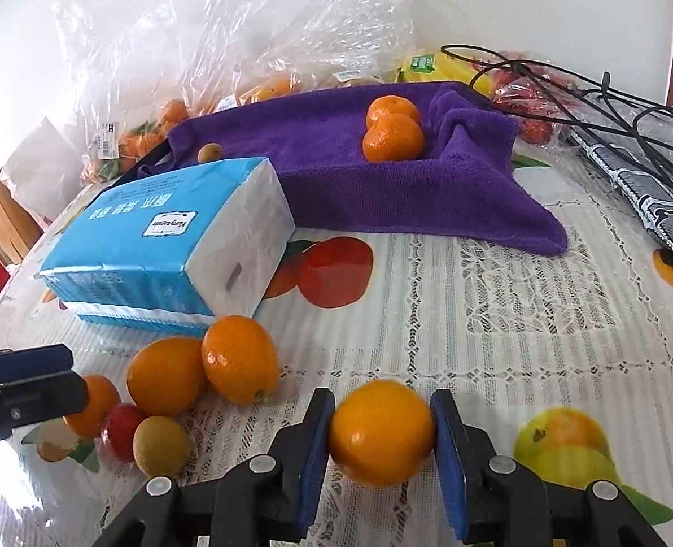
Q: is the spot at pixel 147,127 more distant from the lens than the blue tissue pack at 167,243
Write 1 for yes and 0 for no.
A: 1
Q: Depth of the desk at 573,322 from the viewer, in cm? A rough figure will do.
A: It's 13 cm away.
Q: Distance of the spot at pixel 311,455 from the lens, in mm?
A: The spot at pixel 311,455 sits about 82 mm away.
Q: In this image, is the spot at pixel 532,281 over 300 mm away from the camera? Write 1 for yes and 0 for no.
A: 0
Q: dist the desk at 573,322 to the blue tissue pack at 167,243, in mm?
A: Somewhere around 182 mm.
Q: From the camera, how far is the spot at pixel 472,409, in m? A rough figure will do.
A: Somewhere near 0.12 m.
